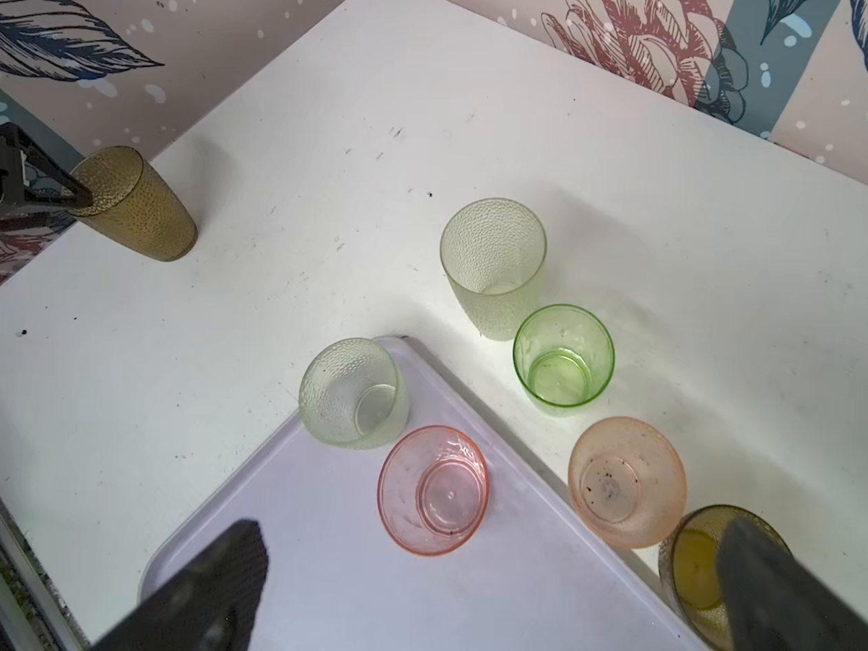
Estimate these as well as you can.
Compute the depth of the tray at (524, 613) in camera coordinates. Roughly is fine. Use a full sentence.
In this image, the depth of the tray is roughly 331 millimeters.
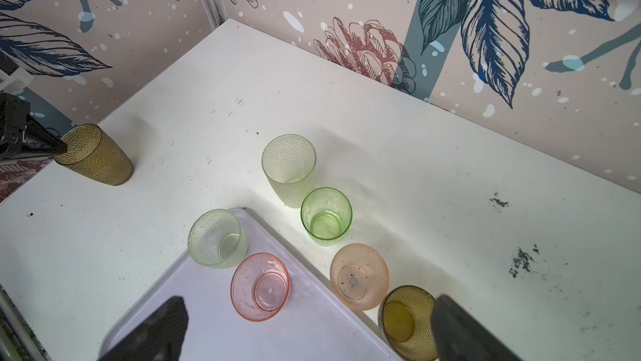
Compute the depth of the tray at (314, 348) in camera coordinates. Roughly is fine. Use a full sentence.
In this image, the depth of the tray is roughly 342 millimeters.
